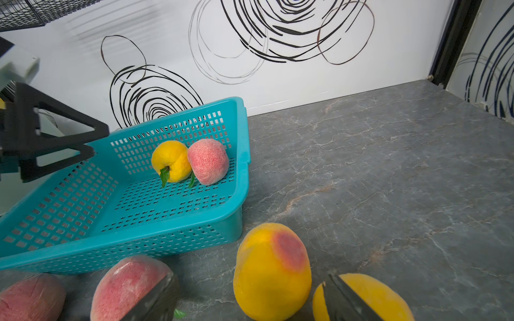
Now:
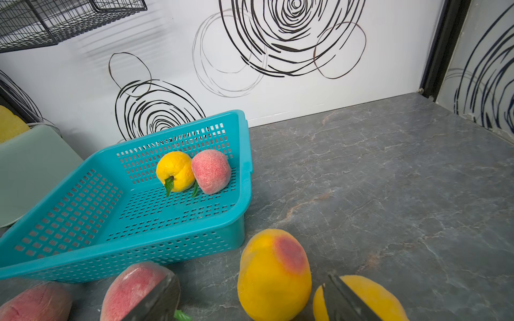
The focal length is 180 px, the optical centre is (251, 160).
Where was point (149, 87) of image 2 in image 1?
[144, 72]
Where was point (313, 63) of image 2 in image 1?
[317, 48]
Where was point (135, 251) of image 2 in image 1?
[128, 244]
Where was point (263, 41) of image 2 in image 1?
[263, 23]
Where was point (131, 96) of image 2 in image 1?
[126, 83]
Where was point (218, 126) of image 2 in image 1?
[215, 114]
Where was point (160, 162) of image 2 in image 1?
[155, 151]
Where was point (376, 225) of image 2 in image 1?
[380, 219]
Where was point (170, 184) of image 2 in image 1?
[166, 175]
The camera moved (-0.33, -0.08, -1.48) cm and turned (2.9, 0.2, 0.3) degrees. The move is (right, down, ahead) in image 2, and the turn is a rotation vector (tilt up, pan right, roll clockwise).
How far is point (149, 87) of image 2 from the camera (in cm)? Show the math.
Same point in image 1: (144, 72)
Lens distortion: small, but non-square pixels can throw off triangulation
Depth ≈ 53.9 cm
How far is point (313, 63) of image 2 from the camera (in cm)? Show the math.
Same point in image 1: (317, 48)
Lens distortion: small, but non-square pixels can throw off triangulation
Depth ≈ 47.0 cm
